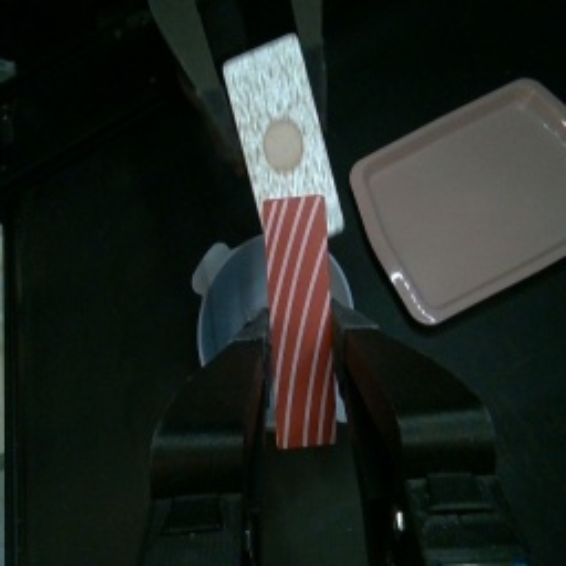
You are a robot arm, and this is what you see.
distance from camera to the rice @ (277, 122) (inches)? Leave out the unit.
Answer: 5.7
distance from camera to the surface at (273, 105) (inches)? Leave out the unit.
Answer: 5.7
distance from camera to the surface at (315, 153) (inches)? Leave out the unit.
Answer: 5.6
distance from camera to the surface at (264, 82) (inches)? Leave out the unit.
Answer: 5.7
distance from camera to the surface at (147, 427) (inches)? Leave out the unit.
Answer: 12.0
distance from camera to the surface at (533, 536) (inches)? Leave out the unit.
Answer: 9.0
